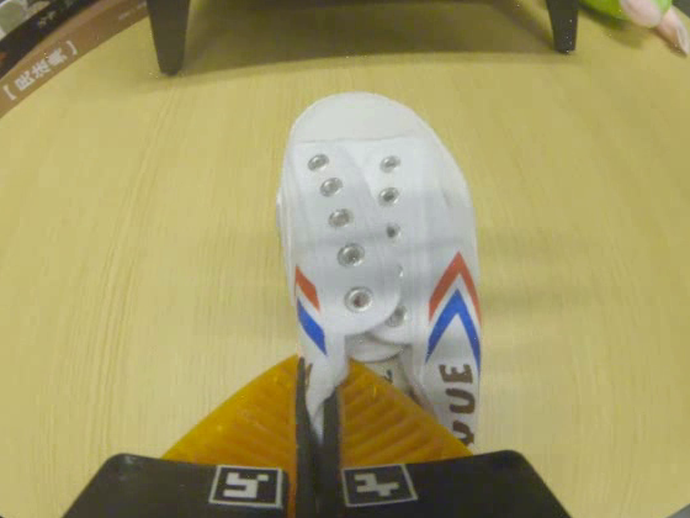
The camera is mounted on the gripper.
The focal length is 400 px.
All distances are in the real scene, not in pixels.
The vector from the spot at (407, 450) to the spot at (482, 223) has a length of 13.7 cm.
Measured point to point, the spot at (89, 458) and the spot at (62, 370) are 5.7 cm apart.
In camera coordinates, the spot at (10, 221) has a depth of 21.6 cm.
